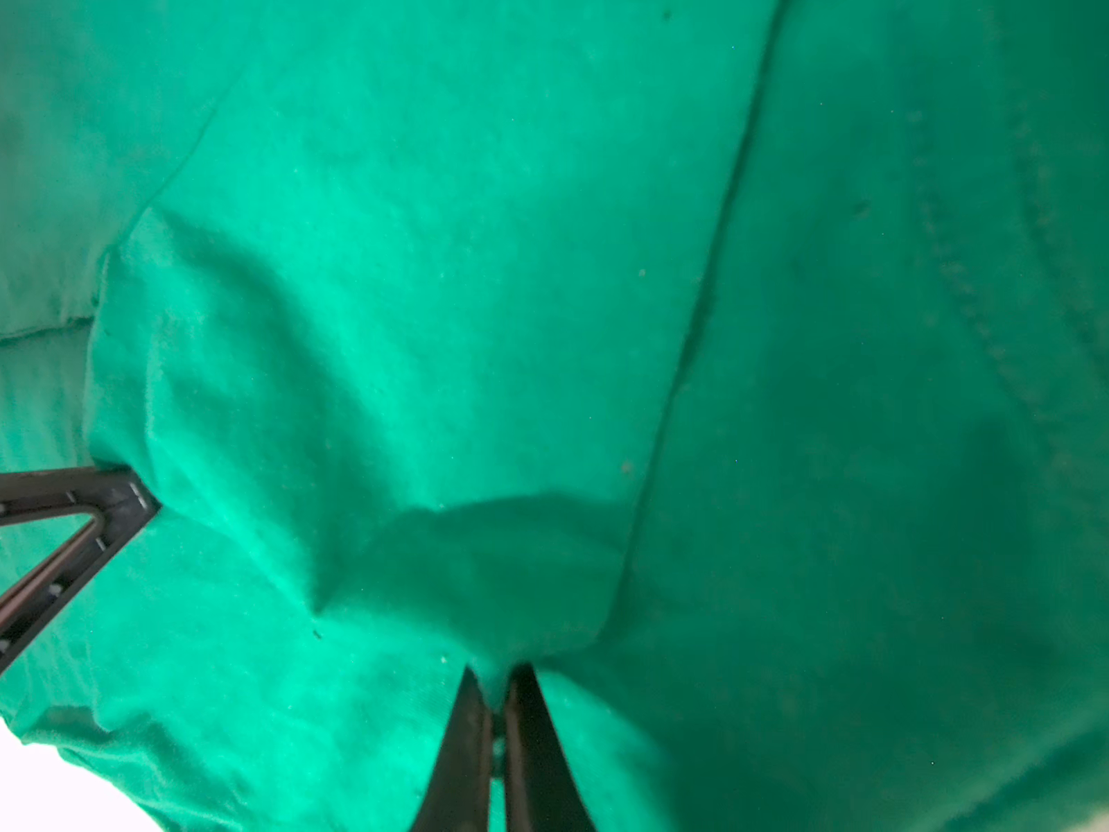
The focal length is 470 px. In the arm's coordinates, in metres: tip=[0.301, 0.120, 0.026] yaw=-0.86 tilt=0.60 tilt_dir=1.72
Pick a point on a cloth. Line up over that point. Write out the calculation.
Cloth: at (630, 344)
Spot straight below the gripper: (512, 648)
Offset right in the image ≈ 0.024 m
Offset up in the image ≈ 0.063 m
Image right, in the arm's axes = (cos(yaw), sin(yaw)) = (cos(-0.86), sin(-0.86)) = (0.652, -0.758)
Image up, in the arm's axes = (-sin(yaw), cos(yaw)) = (0.758, 0.652)
Move = offset right * image right + offset up * image up = 0.024 * (0.652, -0.758) + 0.063 * (0.758, 0.652) = (0.063, 0.023) m
Goal = tip + move = (0.301, 0.120) + (0.063, 0.023) = (0.364, 0.143) m
Distance to move = sqrt(0.063^2 + 0.023^2) = 0.067 m
Already lined up (within 0.02 m)? 0.067 >= 0.02, so no
